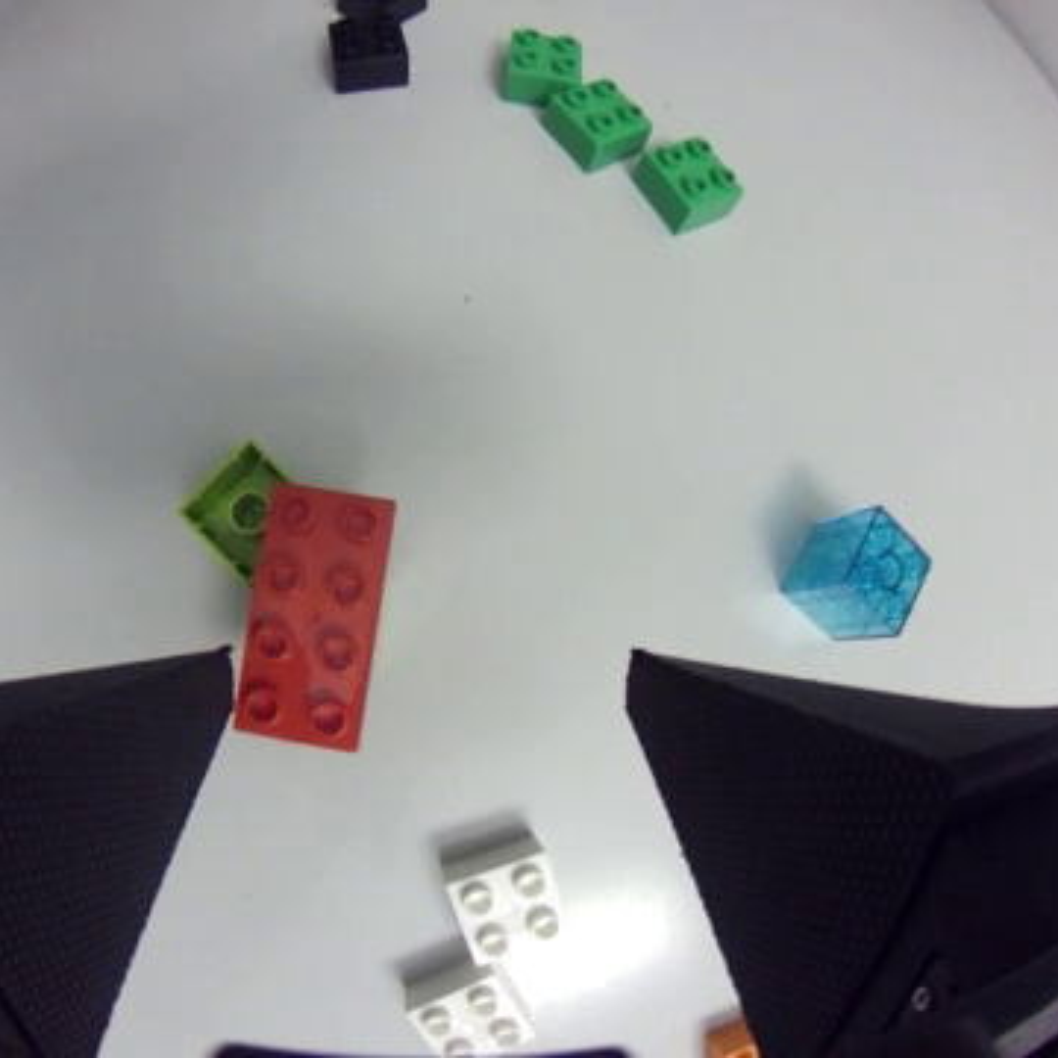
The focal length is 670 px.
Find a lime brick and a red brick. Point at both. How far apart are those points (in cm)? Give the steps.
Lime brick: pixel (236, 504), depth ≈ 19.0 cm
Red brick: pixel (310, 612), depth ≈ 15.6 cm
Difference across the image ≈ 3.8 cm
Depth difference = 19.0 − 15.6 = 3.4 cm
Distance = √(difference across the image² + depth difference²) = √(3.8² + 3.4²) = 5.1 cm
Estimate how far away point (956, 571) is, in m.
0.22
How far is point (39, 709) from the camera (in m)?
0.06
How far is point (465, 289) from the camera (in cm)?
23.1
